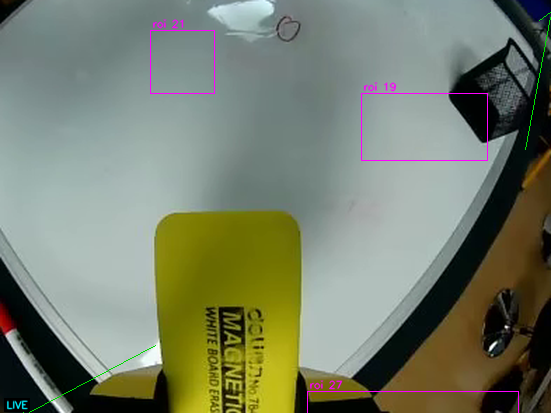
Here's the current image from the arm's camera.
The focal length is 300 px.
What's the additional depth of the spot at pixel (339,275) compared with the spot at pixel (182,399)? 15.6 centimeters.
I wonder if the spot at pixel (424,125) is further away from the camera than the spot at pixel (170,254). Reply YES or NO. YES.
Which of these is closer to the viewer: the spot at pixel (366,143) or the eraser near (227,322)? The eraser near (227,322).
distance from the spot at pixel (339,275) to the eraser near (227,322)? 16.8 centimeters.
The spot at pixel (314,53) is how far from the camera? 26.0 centimeters.
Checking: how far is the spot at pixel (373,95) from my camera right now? 26.5 centimeters.
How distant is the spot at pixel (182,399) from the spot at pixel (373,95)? 28.4 centimeters.
